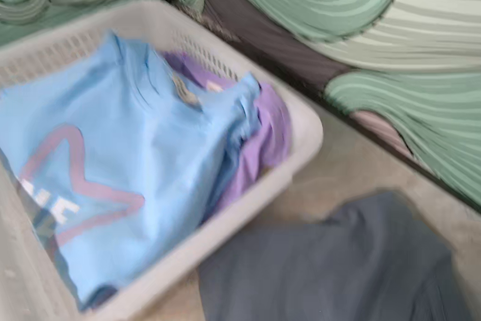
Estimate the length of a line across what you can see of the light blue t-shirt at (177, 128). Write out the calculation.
Real size ≈ 23.8 cm
Endpoints: (36, 203), (258, 86)
Apparent size = √((258 − 36)² + (203 − 86)²) = 251 px
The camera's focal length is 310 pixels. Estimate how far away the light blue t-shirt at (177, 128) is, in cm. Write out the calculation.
Depth = focal length × real size ÷ apparent size = 310 × 23.8 ÷ 251 = 29.4 cm
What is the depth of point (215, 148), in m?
0.289
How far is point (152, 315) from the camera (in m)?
0.275
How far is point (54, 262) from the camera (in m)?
0.280
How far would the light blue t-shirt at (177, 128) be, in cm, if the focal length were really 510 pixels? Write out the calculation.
Depth = focal length × real size ÷ apparent size = 510 × 23.8 ÷ 251 = 48.4 cm
